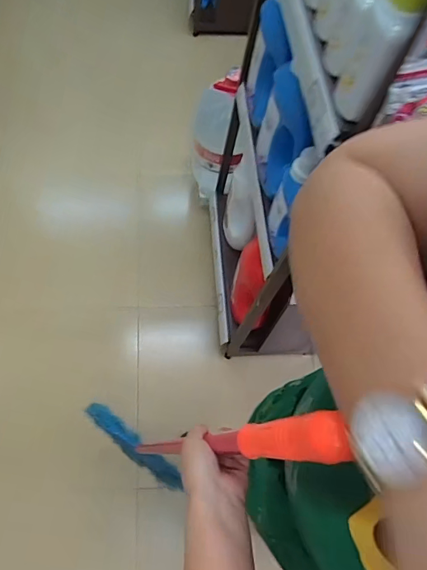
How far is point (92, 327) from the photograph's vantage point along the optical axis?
136.7 centimetres

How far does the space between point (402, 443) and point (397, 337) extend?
54 mm

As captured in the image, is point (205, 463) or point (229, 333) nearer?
point (205, 463)

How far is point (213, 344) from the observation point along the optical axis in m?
1.407

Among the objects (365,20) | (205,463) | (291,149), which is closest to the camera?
(205,463)

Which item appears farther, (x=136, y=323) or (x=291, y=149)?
(x=136, y=323)

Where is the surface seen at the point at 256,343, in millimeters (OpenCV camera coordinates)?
(136, 197, 1348)

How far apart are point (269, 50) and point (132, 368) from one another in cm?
96.2

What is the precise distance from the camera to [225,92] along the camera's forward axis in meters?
1.282

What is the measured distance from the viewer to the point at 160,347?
1393mm

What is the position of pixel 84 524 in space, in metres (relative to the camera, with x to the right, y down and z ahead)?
(-0.391, 0.729, 1.175)

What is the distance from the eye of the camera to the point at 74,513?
117.6cm

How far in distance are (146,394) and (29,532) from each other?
1.728 ft

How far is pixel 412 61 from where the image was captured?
1.432 ft

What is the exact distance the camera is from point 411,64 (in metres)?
0.440

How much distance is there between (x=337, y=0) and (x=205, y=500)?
64.8 cm

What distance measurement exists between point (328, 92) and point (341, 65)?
3.8cm

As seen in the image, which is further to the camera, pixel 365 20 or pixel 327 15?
pixel 327 15

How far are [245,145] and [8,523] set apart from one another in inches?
54.33

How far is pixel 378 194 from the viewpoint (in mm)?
257

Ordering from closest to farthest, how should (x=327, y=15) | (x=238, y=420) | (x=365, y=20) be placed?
1. (x=365, y=20)
2. (x=327, y=15)
3. (x=238, y=420)

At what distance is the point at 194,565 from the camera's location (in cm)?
31.8

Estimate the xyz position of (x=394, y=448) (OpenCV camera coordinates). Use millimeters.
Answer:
(68, 62, 158)
